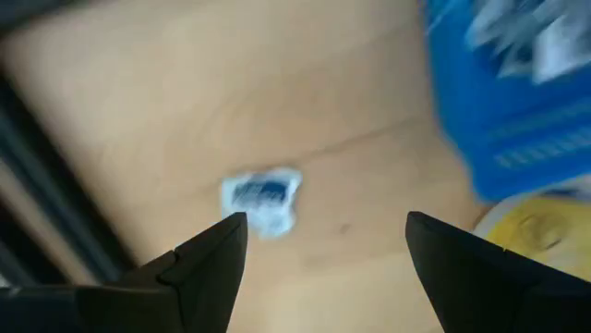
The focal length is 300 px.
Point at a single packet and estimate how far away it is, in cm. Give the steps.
Pixel: (260, 196)
Edges: (221, 202), (293, 202)
Apparent span = 293 − 221 = 72 px
Real span ≈ 4.7 cm
Distance from the camera = focal length × real span / apparent span = 300 × 4.7 / 72 = 19.6 cm
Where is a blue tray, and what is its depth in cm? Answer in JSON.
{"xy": [517, 111], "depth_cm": 17.1}
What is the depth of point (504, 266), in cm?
6.4
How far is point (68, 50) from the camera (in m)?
0.16
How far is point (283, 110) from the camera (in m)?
0.17
